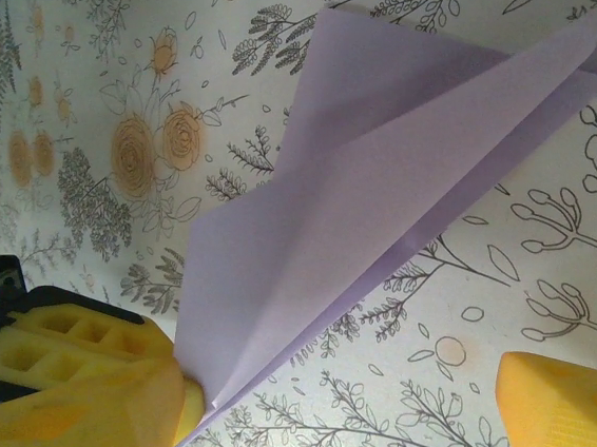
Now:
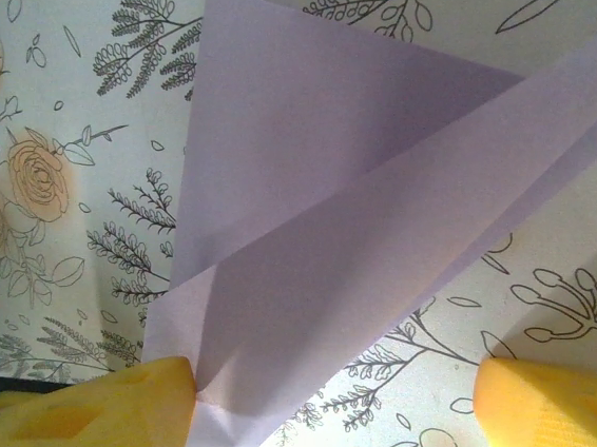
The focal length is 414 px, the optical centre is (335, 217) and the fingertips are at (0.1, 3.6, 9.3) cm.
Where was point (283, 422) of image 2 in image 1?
[328, 334]
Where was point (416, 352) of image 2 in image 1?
[436, 266]
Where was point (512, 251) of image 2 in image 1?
[512, 177]
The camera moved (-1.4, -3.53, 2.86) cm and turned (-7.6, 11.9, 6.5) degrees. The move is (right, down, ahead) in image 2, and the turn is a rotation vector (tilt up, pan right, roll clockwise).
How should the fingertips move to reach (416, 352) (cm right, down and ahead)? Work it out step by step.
Match in image 1: (436, 266)
Lens distortion: small
Corrected for the turn = (436, 266) rotated by (7.6, -11.9, -6.5) degrees = (349, 204)
Parallax in y = 204 - 352 = -148 px
Pixels from centre = 204 - 217 = -13 px
Depth = (focal length · move down - pixels from centre · move ahead) / parallax = (414 · (-3.53) - (-13) · 2.86) / (-148) = (-1461.42 - (-37.18)) / (-148) = -1424.24 / (-148) = 9.6 cm
Right of the camera = (x - centre x) · depth / focal length = (416 - 335) · 9.6 / 414 = 1.9 cm
Down from the camera = (y - centre y) · depth / focal length = (352 - 217) · 9.6 / 414 = 3.1 cm
Offset = (right, down, depth) - fingertips = (1.9, 3.1, 9.6) - (0.1, 3.6, 9.3) = (1.8, -0.5, 0.3) cm
If I closed now, would that point be between the fingertips? yes
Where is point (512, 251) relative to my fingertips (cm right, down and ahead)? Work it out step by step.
Match in image 1: (512, 177)
Lens distortion: small
Corrected for the turn = (512, 177) rotated by (7.6, -11.9, -6.5) degrees = (412, 110)
Parallax in y = 110 - 251 = -141 px
Pixels from centre = 110 - 217 = -107 px
Depth = (focal length · move down - pixels from centre · move ahead) / parallax = (414 · (-3.53) - (-107) · 2.86) / (-141) = (-1461.42 - (-306.02)) / (-141) = -1155.4 / (-141) = 8.2 cm
Right of the camera = (x - centre x) · depth / focal length = (512 - 335) · 8.2 / 414 = 3.5 cm
Down from the camera = (y - centre y) · depth / focal length = (251 - 217) · 8.2 / 414 = 0.7 cm
Offset = (right, down, depth) - fingertips = (3.5, 0.7, 8.2) - (0.1, 3.6, 9.3) = (3.4, -2.9, -1.1) cm
If I closed now, would that point be between the fingertips? no
